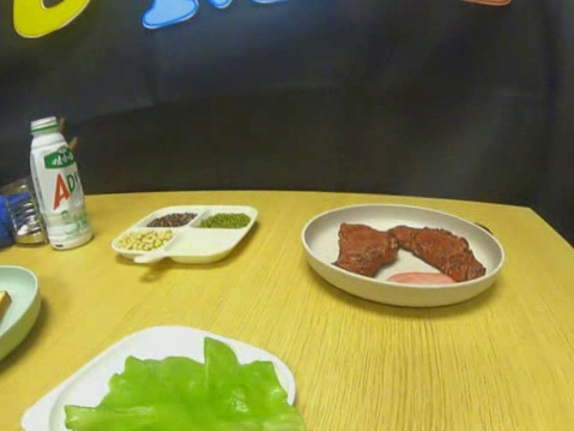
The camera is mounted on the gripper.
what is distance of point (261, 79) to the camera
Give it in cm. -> 67.8cm
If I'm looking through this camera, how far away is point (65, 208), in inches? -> 19.0in
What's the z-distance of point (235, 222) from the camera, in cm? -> 50.6cm
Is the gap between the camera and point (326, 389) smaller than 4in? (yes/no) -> no
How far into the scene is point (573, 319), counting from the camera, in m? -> 0.282m
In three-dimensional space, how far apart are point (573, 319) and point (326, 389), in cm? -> 25.3cm
